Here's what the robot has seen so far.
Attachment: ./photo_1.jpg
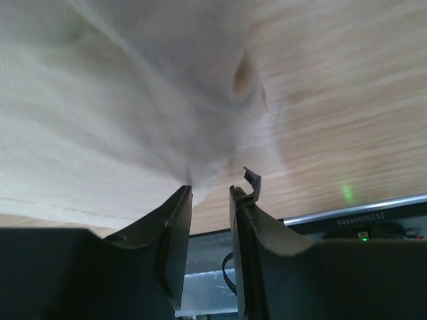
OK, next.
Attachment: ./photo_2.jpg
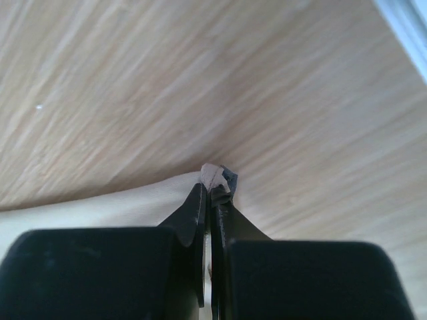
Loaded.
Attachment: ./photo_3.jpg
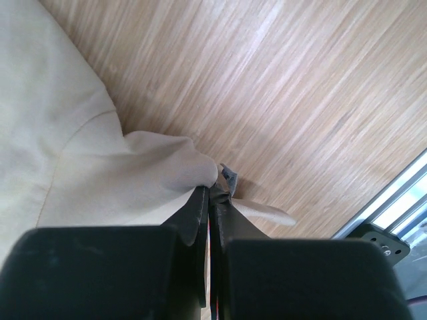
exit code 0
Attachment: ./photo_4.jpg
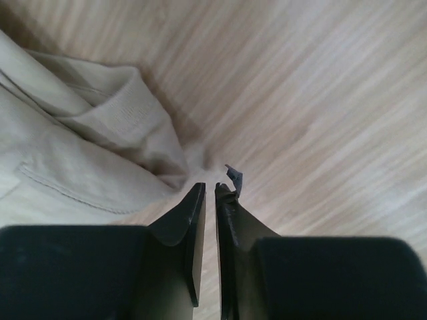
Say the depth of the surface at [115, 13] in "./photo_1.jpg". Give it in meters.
Roughly 0.080 m.

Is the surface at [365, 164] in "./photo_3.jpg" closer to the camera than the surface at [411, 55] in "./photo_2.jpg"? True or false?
False.

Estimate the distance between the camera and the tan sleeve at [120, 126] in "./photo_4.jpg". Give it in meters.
Roughly 0.137 m.

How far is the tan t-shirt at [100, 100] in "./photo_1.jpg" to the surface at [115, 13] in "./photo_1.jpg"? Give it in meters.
Roughly 0.040 m.

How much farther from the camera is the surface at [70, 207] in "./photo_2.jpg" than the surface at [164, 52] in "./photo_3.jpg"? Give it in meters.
0.061 m.

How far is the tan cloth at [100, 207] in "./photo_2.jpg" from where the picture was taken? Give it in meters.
Roughly 0.199 m.

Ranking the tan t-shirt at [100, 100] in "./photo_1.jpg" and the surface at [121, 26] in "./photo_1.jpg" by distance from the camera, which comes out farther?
The tan t-shirt at [100, 100] in "./photo_1.jpg".

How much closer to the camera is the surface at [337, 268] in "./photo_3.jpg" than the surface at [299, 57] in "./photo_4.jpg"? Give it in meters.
0.090 m.

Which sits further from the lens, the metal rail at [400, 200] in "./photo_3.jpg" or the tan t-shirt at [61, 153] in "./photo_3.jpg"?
The metal rail.

